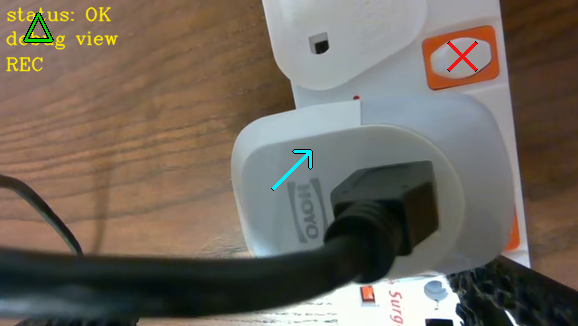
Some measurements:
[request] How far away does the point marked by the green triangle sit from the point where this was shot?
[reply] Roughly 172 millimeters
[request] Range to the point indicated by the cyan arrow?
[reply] Roughly 74 millimeters
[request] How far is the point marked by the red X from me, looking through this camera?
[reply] Roughly 91 millimeters
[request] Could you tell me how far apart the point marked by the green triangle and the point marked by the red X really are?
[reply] Roughly 216 millimeters
